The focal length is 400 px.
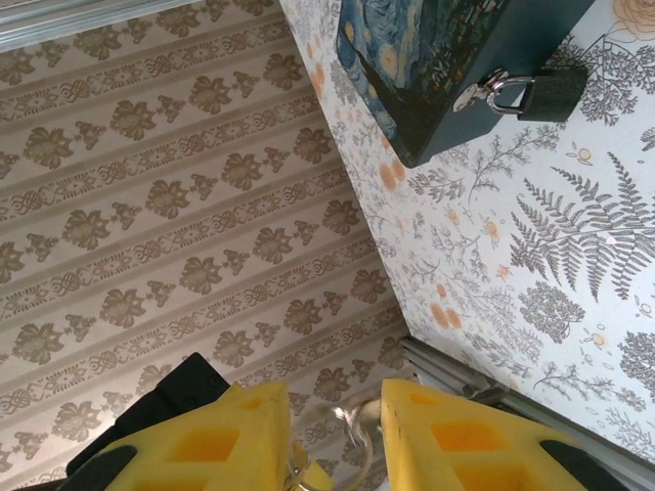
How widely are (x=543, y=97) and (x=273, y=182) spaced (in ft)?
1.775

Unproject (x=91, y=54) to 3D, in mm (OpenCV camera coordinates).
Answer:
(-391, -312, 646)

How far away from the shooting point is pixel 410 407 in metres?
0.074

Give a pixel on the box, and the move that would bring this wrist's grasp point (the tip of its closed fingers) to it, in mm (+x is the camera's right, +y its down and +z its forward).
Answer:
(440, 61), offset (60, -137, 127)

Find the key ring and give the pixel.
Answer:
(353, 417)

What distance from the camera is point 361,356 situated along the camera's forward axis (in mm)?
759

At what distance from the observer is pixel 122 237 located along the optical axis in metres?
0.661

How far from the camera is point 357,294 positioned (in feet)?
2.481

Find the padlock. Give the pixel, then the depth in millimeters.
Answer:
(554,93), 225 millimeters

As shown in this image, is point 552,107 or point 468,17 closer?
point 468,17

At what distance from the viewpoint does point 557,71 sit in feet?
0.731

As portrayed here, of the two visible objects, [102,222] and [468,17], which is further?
[102,222]

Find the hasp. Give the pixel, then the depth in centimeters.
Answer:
(481, 94), 23.7 centimeters

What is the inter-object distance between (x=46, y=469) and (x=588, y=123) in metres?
0.847

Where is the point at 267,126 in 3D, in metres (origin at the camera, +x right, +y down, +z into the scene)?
(-0.113, -0.213, 0.716)

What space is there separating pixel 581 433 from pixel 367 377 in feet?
1.446

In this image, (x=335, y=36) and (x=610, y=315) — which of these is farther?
(x=335, y=36)

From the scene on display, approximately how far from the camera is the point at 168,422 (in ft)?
0.232

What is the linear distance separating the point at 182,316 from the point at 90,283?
15.5cm

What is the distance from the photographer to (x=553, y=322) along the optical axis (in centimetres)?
33.7

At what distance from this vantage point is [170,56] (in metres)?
0.675
